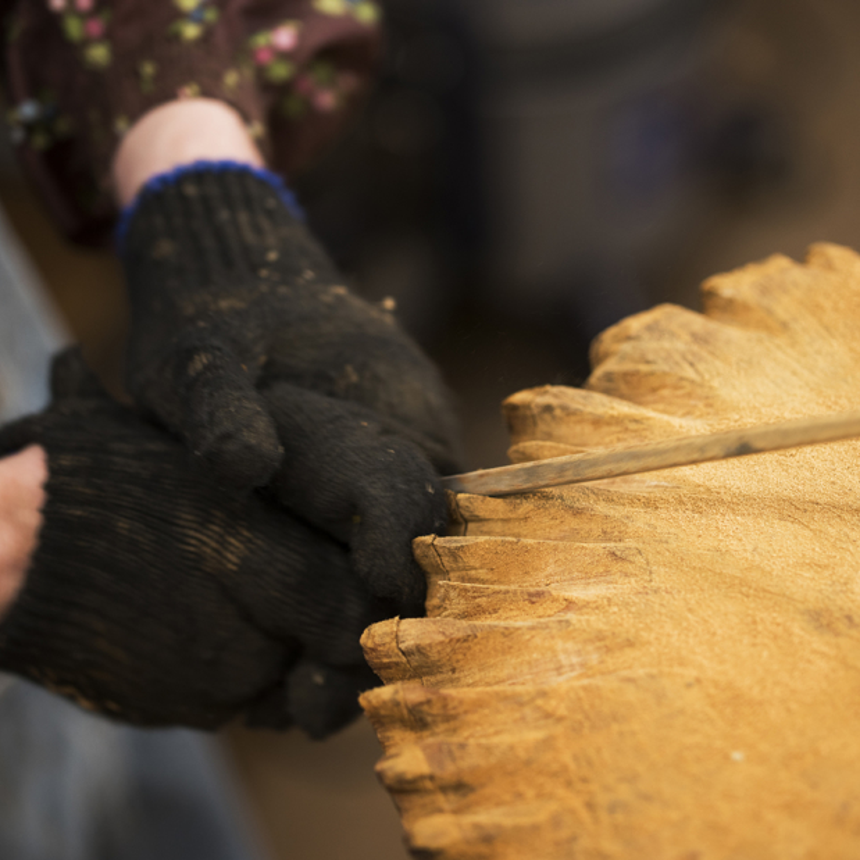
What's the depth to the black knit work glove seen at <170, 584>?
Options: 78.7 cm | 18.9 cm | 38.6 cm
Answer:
38.6 cm
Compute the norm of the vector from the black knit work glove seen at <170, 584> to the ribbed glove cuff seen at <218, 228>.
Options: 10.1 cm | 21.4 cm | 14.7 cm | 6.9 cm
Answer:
14.7 cm
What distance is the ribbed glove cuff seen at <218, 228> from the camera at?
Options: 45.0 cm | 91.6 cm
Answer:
45.0 cm
